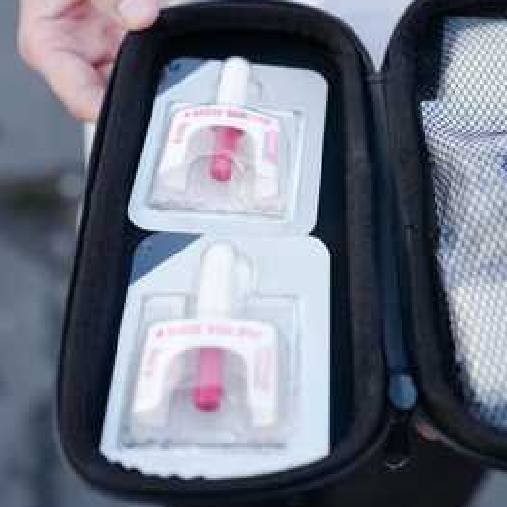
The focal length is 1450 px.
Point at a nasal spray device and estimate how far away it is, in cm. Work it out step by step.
Location: (208, 352)
Edge pixels: (140, 438), (247, 270)
Size in the image = sqrt((247 - 140)**2 + (438 - 270)**2) = 199 px
Actual size ~ 6.1 cm
Depth = focal length * actual size / size in the image = 1450 * 6.1 / 199 = 44.4 cm
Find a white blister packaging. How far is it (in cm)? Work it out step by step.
Location: (222, 358)
Edge pixels: (173, 474), (272, 239)
Size in the image = sqrt((272 - 173)**2 + (474 - 239)**2) = 255 px
Actual size ~ 7.9 cm
Depth = focal length * actual size / size in the image = 1450 * 7.9 / 255 = 44.9 cm
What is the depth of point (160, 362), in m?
0.442
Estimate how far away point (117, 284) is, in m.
0.480
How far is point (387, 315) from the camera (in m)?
0.474
